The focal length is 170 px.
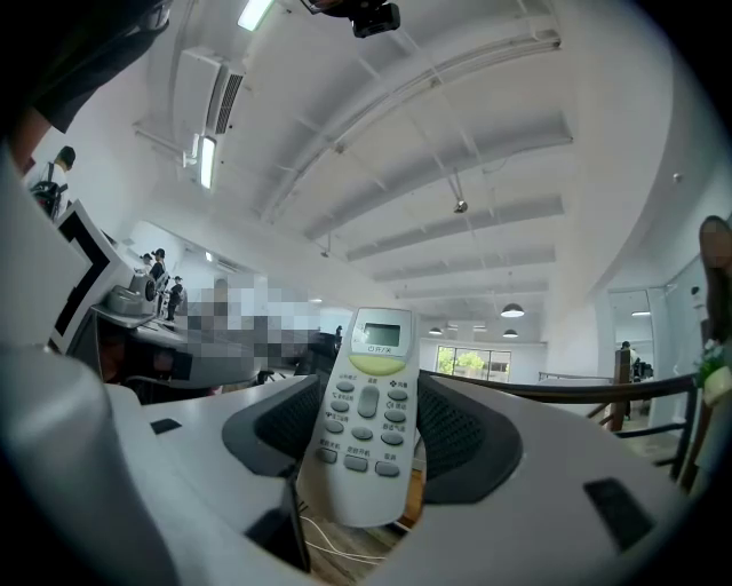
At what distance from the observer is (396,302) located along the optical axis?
280.94 inches

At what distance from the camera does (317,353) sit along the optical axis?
52.67 inches

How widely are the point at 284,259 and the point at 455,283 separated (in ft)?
17.427

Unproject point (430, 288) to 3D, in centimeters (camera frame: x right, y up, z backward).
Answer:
(232.0, 9.9, -615.6)

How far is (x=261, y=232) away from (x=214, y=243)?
1269mm

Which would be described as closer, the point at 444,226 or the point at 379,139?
the point at 379,139

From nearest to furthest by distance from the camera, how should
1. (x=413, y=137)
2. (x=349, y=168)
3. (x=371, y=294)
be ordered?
(x=413, y=137) < (x=349, y=168) < (x=371, y=294)

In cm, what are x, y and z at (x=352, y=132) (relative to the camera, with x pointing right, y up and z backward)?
(-18.3, 199.3, -170.8)

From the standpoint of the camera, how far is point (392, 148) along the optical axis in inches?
80.96

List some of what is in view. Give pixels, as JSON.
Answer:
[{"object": "white remote control", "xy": [366, 412]}]

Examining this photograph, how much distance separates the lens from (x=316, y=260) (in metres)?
5.085

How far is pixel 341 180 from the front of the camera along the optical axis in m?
2.727

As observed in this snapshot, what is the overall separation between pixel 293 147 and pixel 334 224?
1.892 meters

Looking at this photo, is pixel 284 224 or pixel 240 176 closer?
pixel 240 176

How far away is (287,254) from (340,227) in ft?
6.272

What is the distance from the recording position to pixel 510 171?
183.9 cm

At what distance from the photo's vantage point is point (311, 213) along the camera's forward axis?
3.674m

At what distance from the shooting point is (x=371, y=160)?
7.570 ft
